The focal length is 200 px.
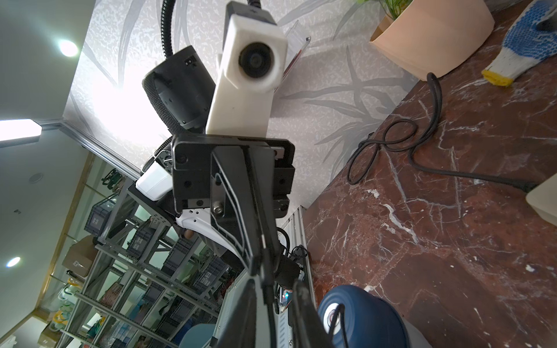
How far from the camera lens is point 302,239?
0.628 meters

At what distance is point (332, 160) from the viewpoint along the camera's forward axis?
2.399 feet

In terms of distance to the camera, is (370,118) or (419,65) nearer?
(419,65)

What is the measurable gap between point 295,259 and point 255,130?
0.488 m

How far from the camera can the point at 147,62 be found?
66.9 centimetres

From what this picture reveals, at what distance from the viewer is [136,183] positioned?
1.194 ft

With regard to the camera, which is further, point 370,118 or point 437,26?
point 370,118

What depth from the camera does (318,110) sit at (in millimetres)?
680

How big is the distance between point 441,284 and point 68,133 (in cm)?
115.8

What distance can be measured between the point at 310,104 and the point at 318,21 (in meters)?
0.225

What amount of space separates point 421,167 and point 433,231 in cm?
13.5

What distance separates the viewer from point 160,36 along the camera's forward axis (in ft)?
2.105

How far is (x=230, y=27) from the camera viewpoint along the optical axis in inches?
4.01

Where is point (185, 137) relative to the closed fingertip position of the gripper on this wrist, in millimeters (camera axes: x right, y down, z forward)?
(-63, -76, 47)

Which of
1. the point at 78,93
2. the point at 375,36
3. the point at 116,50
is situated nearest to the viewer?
the point at 375,36

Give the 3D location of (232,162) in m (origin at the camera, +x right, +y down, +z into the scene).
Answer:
(-0.026, -0.008, 0.129)

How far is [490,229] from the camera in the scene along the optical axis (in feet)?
0.778

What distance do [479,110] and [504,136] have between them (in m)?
0.082

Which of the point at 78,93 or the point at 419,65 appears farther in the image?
the point at 78,93

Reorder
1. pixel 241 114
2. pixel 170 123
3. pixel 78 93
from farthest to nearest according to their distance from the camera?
pixel 78 93 > pixel 170 123 > pixel 241 114

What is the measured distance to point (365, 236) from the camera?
1.324ft

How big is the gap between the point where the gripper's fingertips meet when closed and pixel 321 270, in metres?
0.416

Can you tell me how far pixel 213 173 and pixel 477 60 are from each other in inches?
23.56

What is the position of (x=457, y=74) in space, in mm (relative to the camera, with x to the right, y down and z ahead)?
(424, -216, 447)

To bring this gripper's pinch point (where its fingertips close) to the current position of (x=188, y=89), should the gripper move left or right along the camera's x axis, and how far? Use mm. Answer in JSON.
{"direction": "left", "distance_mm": 81}

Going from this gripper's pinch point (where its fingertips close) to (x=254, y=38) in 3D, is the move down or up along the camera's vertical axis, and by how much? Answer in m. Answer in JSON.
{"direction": "up", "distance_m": 0.117}

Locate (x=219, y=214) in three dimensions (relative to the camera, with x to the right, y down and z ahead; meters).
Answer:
(-0.041, 0.028, 0.151)
